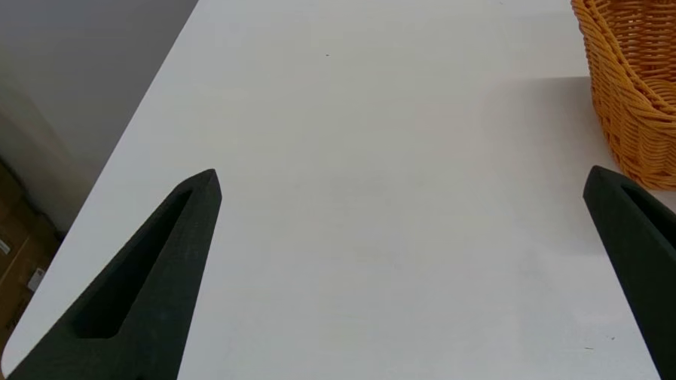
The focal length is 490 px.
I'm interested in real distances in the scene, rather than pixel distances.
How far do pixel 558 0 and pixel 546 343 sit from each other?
44.4cm

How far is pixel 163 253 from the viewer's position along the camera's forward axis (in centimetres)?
9.1

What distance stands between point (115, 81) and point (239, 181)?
0.591 metres

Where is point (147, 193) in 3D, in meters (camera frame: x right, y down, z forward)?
(-0.152, 0.003, 0.401)

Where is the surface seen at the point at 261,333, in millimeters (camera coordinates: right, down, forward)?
(-47, 89, 302)

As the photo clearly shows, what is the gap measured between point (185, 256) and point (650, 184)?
0.342 metres

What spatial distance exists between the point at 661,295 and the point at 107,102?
37.99 inches

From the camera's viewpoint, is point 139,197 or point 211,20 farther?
point 211,20

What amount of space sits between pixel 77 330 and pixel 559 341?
0.881 ft

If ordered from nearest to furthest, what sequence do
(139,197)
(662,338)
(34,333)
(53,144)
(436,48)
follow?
(662,338) → (34,333) → (139,197) → (436,48) → (53,144)

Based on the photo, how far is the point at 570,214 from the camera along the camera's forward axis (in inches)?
13.34

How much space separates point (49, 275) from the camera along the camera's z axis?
0.351m

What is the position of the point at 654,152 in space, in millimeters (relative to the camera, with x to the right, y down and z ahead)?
(206, -24, 301)

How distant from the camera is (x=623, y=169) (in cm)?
35.0

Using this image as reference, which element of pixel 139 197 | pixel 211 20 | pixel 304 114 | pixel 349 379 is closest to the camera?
pixel 349 379

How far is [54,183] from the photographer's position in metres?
1.085

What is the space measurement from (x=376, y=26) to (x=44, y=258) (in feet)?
3.432

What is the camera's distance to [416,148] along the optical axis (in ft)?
1.330

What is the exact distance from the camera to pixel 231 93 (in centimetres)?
48.8

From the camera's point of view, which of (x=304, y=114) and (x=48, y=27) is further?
(x=48, y=27)

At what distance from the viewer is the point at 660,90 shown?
1.336 ft

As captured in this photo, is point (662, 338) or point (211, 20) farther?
point (211, 20)

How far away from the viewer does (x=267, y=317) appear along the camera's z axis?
309 mm
